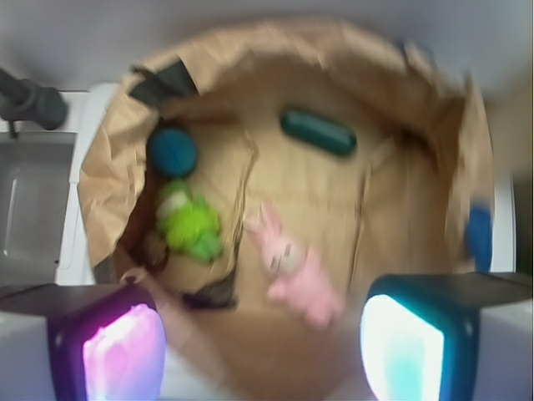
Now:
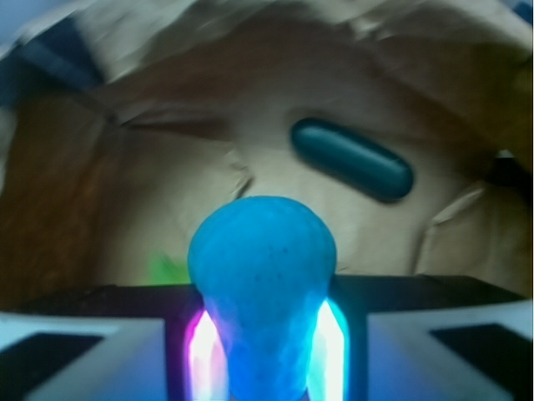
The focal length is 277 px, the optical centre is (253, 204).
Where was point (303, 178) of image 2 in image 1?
[289, 149]
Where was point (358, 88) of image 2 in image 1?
[320, 91]
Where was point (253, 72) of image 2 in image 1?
[257, 84]
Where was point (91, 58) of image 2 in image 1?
[189, 83]
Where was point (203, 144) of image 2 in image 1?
[222, 131]
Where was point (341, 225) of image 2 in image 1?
[316, 176]
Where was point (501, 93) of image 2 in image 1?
[394, 92]
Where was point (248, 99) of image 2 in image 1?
[252, 100]
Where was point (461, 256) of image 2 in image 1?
[388, 188]
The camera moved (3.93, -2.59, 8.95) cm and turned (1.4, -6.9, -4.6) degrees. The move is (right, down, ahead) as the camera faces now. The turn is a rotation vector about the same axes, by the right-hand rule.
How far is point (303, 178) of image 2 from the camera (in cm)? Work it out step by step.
In image 1: (289, 149)
Lens distortion: small
With the camera's turn undone = (289, 149) rotated by (-1.4, 6.9, 4.6) degrees = (328, 159)
Parallax in x = 328 - 303 = 25 px
Pixels from centre = 328 - 253 = 75 px
Depth = (focal length · move right - pixels from centre · move ahead) / parallax = (277 · 3.93 - 75 · 8.95) / 25 = (1088.61 - 671.25) / 25 = 417.36 / 25 = 16.7 cm
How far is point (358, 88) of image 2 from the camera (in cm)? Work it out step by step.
In image 1: (320, 91)
Lens distortion: small
With the camera's turn undone = (320, 91) rotated by (-1.4, 6.9, 4.6) degrees = (365, 102)
Parallax in y = 102 - 88 = 14 px
Pixels from centre = 102 - 204 = -102 px
Depth = (focal length · move down - pixels from centre · move ahead) / parallax = (277 · (-2.59) - (-102) · 8.95) / 14 = (-717.43 - (-912.9)) / 14 = 195.47 / 14 = 14.0 cm
